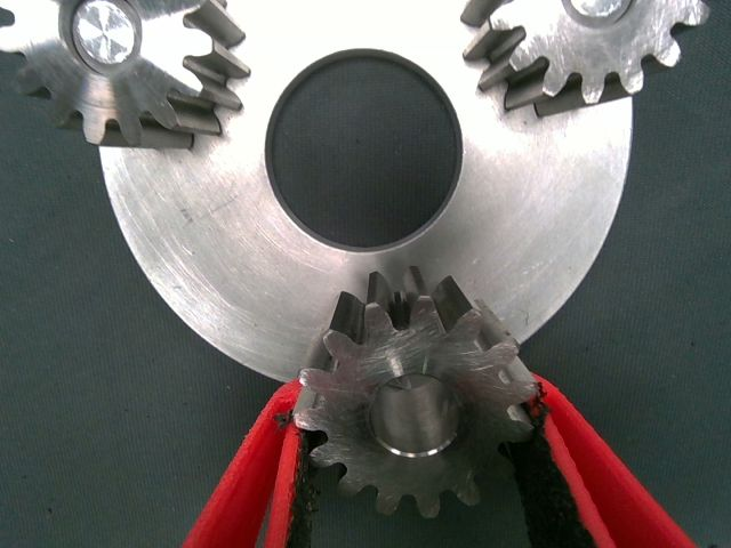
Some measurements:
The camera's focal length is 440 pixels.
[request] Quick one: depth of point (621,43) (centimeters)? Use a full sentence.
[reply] The camera is separated from point (621,43) by 8 centimeters.
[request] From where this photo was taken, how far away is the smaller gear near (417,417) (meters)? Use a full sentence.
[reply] In camera coordinates, the smaller gear near (417,417) has a depth of 0.08 meters.
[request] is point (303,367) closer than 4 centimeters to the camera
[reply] No.
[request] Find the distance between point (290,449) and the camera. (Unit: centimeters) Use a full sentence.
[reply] Point (290,449) lies at roughly 7 centimeters from the camera.
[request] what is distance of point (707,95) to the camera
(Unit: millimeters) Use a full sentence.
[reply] Relative to the camera, point (707,95) sits at a depth of 118 millimeters.
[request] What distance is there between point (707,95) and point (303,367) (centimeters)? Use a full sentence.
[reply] In the real scene, point (707,95) and point (303,367) are separated by 13 centimeters, point to point.
